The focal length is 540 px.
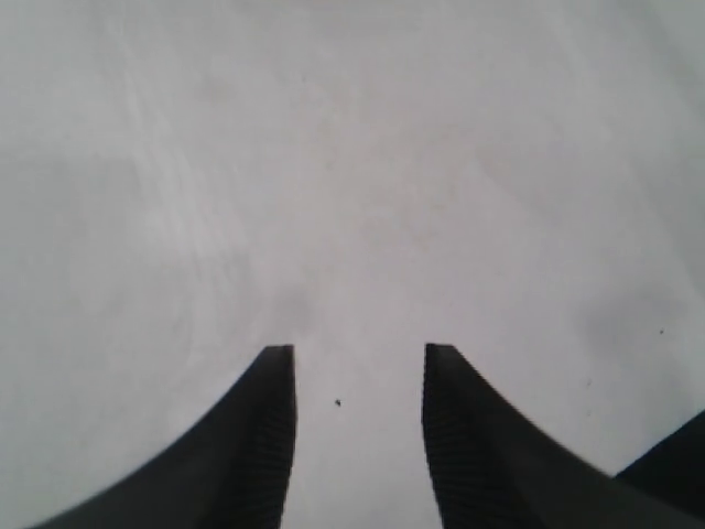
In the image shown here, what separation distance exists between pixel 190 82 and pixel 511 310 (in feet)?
0.932

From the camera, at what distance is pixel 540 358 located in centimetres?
40.7

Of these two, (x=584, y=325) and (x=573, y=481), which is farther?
(x=584, y=325)

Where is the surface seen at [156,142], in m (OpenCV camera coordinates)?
(-0.124, -0.062, 0.345)

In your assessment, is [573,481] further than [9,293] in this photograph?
No

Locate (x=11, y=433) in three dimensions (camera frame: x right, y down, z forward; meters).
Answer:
(-0.160, 0.090, 0.257)

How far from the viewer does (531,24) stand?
1.842 ft

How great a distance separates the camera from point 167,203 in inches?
13.12

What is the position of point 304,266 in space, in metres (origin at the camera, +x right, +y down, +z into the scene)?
(-0.032, 0.016, 0.355)

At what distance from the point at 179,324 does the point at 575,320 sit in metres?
0.304

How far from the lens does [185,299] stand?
316mm

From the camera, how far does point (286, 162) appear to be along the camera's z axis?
14.95 inches

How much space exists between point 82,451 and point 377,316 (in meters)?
0.184

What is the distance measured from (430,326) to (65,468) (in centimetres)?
22.8

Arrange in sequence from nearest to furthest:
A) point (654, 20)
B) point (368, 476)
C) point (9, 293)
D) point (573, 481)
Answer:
1. point (573, 481)
2. point (9, 293)
3. point (368, 476)
4. point (654, 20)

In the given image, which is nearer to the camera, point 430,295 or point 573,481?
point 573,481

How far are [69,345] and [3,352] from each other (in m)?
0.029

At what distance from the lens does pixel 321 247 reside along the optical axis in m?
0.366

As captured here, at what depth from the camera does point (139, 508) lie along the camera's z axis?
0.062 metres

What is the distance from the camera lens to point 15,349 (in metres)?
0.270

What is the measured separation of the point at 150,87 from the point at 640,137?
0.477 m

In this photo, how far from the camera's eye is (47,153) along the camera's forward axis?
0.311 m

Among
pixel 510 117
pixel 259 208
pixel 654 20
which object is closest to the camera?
pixel 259 208
